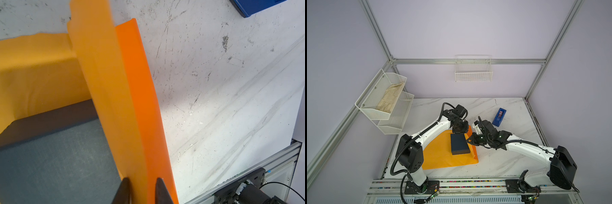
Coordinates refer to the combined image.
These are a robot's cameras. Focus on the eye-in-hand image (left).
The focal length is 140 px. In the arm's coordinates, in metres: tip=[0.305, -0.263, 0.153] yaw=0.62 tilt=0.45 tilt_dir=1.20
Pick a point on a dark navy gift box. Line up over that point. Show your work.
Dark navy gift box: pixel (48, 166)
Where the gripper would land: (108, 120)
Error right in the image ≈ -0.063 m
Error up in the image ≈ -0.006 m
Image right, in the arm's axes = (cos(yaw), sin(yaw)) = (cos(0.62), sin(0.62)) = (0.814, 0.581)
Image up, in the arm's axes = (-sin(yaw), cos(yaw)) = (-0.581, 0.814)
Move = error right × image right + error up × image up = -0.063 × (0.814, 0.581) + (-0.006) × (-0.581, 0.814) = (-0.048, -0.041) m
New position = tip + move = (0.305, -0.263) + (-0.048, -0.041) = (0.257, -0.304) m
Length of the move = √((-0.048)² + (-0.041)²) = 0.063 m
Lined up to begin with (within 0.02 m)? 0.063 ≥ 0.02, so no
